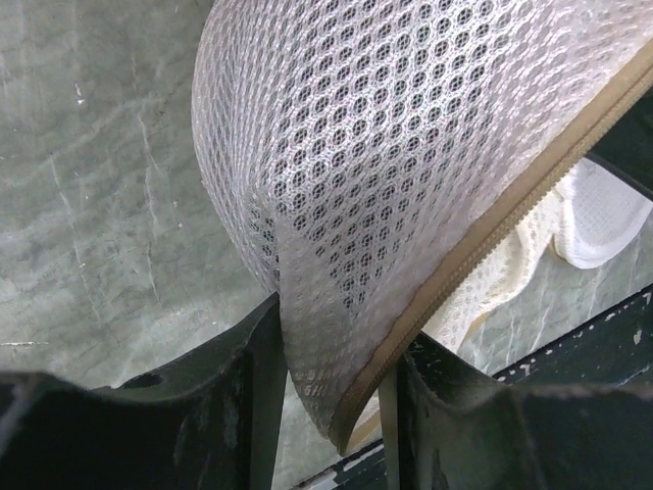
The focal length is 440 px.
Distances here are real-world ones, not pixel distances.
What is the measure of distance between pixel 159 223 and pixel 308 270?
9.4 cm

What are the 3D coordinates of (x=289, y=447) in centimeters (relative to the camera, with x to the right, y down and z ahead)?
(-1.9, 10.4, 22.7)

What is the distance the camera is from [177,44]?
0.550ft

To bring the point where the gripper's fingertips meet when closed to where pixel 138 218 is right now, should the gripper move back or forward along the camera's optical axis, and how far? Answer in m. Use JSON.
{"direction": "forward", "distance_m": 0.027}

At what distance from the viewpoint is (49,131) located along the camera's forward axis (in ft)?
0.523

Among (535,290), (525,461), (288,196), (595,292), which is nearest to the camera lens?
(525,461)

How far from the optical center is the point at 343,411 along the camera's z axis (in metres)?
0.113

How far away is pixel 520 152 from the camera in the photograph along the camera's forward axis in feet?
0.287

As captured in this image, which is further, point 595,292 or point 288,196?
point 595,292

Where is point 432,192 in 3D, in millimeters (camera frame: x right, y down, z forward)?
(23, -12, 96)

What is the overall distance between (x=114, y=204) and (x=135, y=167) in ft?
0.053

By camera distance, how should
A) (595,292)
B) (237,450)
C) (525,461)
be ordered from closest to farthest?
(525,461)
(237,450)
(595,292)

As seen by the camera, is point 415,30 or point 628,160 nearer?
point 415,30

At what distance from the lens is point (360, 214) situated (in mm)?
102

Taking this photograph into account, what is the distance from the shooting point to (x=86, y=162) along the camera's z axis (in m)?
0.166

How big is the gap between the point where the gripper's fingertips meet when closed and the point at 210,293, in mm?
69

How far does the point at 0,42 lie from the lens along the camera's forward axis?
0.149 meters

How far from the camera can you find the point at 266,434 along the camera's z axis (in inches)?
4.30

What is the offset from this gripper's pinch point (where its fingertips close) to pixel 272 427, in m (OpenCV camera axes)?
(-0.016, 0.030, -0.032)

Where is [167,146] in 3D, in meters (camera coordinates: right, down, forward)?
(-0.061, -0.038, 0.174)

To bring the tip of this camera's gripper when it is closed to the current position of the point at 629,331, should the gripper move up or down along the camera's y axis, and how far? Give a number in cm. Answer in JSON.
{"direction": "down", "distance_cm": 4.6}

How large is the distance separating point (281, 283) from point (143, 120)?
0.313ft

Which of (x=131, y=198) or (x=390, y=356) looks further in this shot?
(x=131, y=198)

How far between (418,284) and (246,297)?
0.115 m

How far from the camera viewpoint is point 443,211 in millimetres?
96

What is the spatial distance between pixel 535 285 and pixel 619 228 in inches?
2.81
